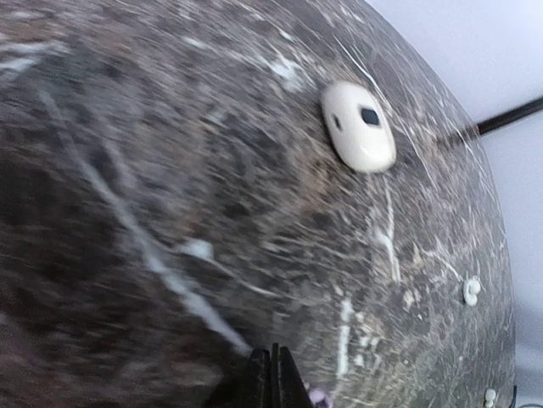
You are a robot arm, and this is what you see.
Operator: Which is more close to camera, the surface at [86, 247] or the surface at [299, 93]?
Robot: the surface at [86, 247]
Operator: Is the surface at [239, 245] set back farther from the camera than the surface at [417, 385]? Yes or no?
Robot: No.
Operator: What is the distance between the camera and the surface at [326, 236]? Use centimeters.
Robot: Approximately 13.4 centimetres.
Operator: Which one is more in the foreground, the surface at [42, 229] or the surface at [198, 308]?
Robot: The surface at [42, 229].
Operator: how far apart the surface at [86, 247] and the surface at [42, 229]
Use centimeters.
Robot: Roughly 1.5 centimetres in a straight line.
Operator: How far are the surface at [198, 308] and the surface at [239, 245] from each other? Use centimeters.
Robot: About 2.8 centimetres.
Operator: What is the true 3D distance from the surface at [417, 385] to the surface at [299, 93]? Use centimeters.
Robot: They're about 20.4 centimetres apart.
